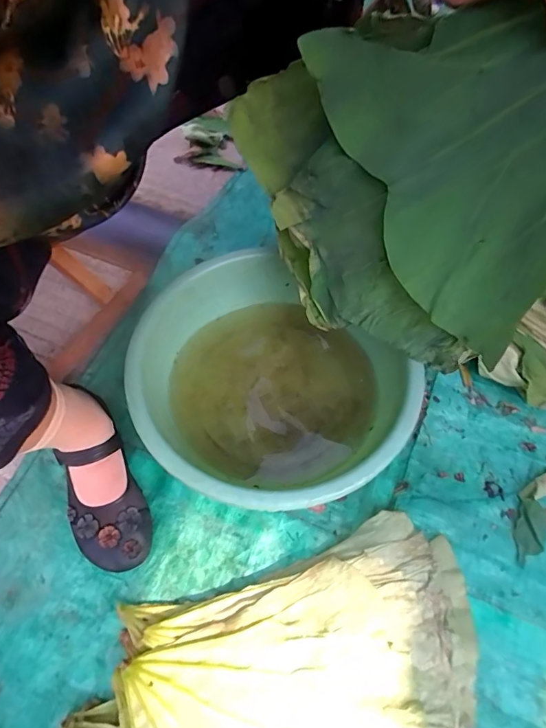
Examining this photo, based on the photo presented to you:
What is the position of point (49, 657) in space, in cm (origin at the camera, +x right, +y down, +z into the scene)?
(-24.0, 31.6, 42.9)

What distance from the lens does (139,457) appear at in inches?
21.10

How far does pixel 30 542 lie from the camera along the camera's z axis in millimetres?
485

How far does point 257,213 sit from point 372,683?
69.9 centimetres

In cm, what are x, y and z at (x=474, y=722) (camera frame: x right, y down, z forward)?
(20.0, 35.7, 39.9)

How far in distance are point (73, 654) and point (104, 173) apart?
47.6 centimetres

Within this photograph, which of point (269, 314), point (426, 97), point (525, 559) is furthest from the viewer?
point (269, 314)

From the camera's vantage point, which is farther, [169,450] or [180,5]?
[169,450]

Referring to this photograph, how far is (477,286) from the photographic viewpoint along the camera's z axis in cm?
37.6

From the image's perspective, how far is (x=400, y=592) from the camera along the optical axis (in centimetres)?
44.8

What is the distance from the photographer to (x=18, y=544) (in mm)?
483

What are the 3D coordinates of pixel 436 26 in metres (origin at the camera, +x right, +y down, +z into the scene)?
(0.114, -0.235, 0.311)

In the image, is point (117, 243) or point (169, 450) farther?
point (117, 243)

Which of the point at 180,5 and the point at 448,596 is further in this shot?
the point at 448,596

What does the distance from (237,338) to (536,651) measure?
0.514 meters

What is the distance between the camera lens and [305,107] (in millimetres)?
421

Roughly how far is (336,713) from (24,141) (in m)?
0.501

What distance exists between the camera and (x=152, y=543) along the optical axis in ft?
1.601

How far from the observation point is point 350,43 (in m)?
0.339

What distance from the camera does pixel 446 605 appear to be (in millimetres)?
447

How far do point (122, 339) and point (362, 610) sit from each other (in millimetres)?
473

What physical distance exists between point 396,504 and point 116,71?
494 mm

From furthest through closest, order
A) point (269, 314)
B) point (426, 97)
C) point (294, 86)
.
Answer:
point (269, 314), point (294, 86), point (426, 97)
